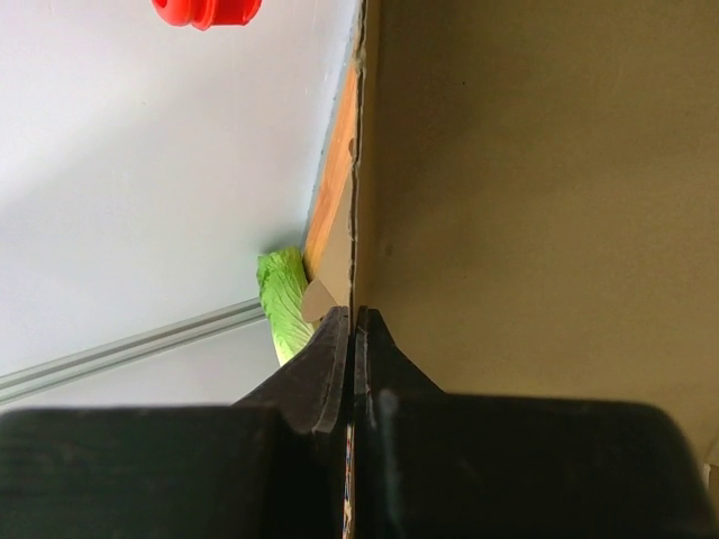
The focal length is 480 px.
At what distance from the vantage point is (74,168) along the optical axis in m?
0.49

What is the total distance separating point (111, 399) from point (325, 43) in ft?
1.97

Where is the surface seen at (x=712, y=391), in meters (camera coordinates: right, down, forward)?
(0.197, 0.068, 0.270)

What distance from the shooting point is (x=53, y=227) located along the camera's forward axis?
1.739ft

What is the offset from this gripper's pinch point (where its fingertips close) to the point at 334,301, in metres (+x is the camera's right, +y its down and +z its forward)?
(-0.028, 0.029, 0.553)

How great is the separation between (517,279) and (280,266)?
0.55 metres

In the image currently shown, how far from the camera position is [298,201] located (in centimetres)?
69.9

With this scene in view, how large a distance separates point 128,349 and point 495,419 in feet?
2.73

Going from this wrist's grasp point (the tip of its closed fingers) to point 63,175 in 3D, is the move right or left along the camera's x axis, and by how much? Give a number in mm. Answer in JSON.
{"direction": "left", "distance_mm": 296}

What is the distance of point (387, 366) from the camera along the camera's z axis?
0.10 m

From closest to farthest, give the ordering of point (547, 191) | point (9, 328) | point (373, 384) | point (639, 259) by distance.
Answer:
1. point (373, 384)
2. point (547, 191)
3. point (639, 259)
4. point (9, 328)

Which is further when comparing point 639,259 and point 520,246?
point 639,259

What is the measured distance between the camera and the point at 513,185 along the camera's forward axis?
0.17m

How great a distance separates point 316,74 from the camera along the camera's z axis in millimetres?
533

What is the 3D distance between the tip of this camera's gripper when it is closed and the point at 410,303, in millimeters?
41

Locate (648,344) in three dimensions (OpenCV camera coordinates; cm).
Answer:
(14.7, 3.8, 24.6)

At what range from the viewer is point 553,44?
15.1 cm

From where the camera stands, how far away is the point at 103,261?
60.7 centimetres

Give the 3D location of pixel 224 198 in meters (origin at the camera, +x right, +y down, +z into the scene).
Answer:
(-0.176, -0.093, 0.621)

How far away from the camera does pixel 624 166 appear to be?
0.19m

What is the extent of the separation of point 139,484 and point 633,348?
26.3 cm

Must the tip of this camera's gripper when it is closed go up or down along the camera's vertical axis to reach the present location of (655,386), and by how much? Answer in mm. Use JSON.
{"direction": "down", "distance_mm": 47}

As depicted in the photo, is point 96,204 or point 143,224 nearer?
point 96,204

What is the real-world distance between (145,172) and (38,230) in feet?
0.44

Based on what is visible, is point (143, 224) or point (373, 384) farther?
point (143, 224)

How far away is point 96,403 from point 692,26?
81.1cm

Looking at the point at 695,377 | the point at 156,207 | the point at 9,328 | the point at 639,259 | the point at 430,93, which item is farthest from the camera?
the point at 9,328
